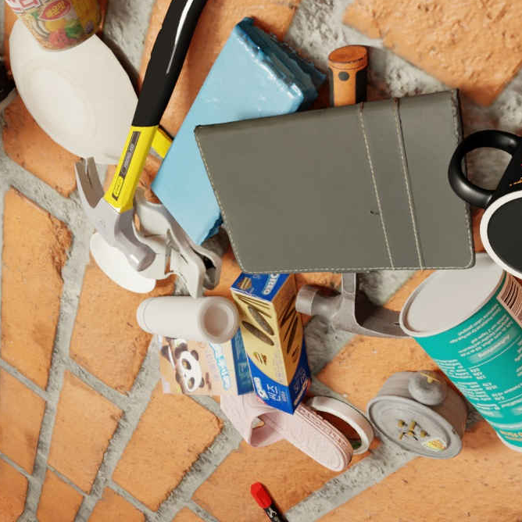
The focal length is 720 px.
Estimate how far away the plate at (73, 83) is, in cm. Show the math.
Edge pixels: (95, 35), (95, 162)
Actual size ~ 13.8 cm
Size in the image = 162 - 35 = 127 px
Distance = focal length * actual size / size in the image = 720 * 13.8 / 127 = 78.2 cm
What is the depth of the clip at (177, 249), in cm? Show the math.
Edge pixels: (132, 204), (218, 283)
Actual size ~ 13.3 cm
Size in the image = sqrt((218 - 132)**2 + (283 - 204)**2) = 117 px
Distance = focal length * actual size / size in the image = 720 * 13.3 / 117 = 81.8 cm
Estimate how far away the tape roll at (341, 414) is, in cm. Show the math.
Edge pixels: (315, 396), (366, 451)
Actual size ~ 9.7 cm
Size in the image = sqrt((366 - 315)**2 + (451 - 396)**2) = 75 px
Distance = focal length * actual size / size in the image = 720 * 9.7 / 75 = 93.1 cm
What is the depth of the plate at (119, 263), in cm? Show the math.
Edge pixels: (90, 239), (151, 290)
Actual size ~ 10.5 cm
Size in the image = sqrt((151 - 90)**2 + (290 - 239)**2) = 80 px
Distance = focal length * actual size / size in the image = 720 * 10.5 / 80 = 94.5 cm
